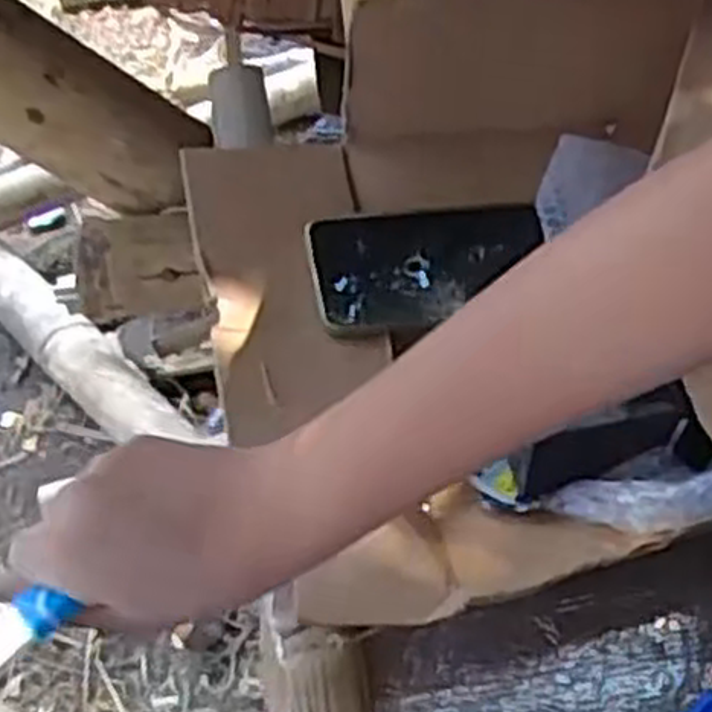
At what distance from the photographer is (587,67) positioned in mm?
707

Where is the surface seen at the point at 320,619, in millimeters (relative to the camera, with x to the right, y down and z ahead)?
(-15, 121, 513)

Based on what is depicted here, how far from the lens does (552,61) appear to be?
700 mm

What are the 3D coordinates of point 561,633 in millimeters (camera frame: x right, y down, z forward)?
(102, 137, 542)

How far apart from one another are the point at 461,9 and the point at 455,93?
0.189 feet

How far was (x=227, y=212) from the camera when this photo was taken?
0.643 meters

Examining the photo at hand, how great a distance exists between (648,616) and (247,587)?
22.4 centimetres

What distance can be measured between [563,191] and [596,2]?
4.74 inches

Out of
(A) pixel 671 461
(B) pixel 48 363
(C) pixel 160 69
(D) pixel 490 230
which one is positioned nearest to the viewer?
(A) pixel 671 461

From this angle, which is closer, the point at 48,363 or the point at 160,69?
the point at 48,363

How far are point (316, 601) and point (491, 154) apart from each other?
34.1 cm

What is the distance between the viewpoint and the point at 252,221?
64.3cm

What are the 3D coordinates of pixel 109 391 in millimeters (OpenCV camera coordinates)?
(-292, 42, 1368)

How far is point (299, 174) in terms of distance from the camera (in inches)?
26.49

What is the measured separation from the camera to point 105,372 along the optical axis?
1.379 metres

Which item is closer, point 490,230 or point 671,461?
point 671,461

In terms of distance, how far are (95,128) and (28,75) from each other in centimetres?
4.7

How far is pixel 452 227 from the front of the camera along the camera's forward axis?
0.660 metres

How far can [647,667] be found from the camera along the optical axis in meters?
0.529

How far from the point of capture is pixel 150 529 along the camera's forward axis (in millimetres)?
423

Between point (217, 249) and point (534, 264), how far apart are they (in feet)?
0.907

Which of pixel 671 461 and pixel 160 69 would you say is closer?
pixel 671 461

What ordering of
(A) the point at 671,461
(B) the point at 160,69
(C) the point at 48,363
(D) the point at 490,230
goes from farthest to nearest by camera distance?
(B) the point at 160,69
(C) the point at 48,363
(D) the point at 490,230
(A) the point at 671,461
